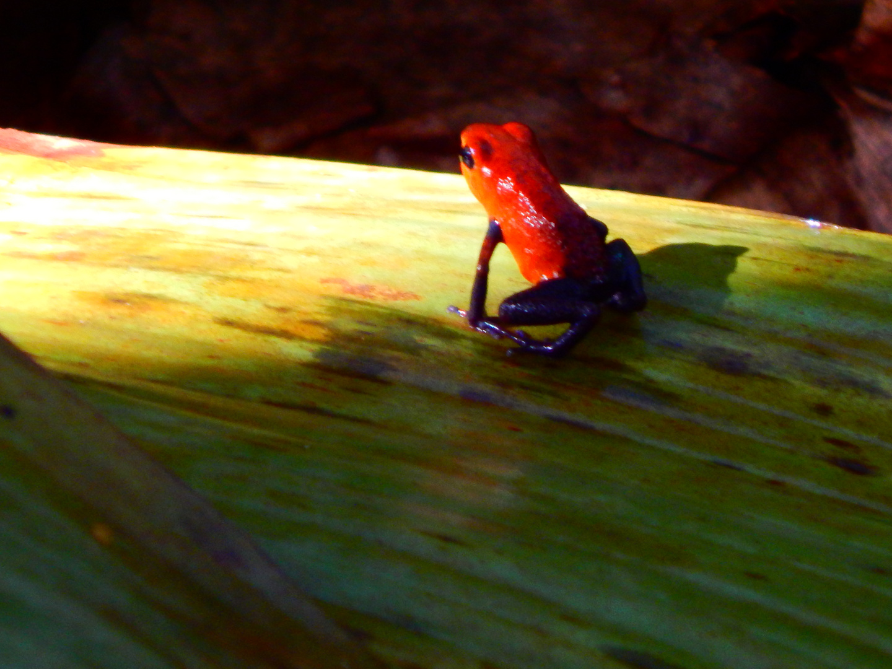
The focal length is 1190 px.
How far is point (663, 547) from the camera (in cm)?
6.7
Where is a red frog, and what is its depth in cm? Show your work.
Location: (541, 244)
Edges: (480, 123), (584, 336)
Size in pixels = sqrt((584 - 480)**2 + (336 - 123)**2) = 237 px
Actual size ~ 2.1 cm
Distance from the camera = focal length * actual size / size in pixels = 1190 * 2.1 / 237 = 10.5 cm
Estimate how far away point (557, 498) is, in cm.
7.0
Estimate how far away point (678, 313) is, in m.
0.095
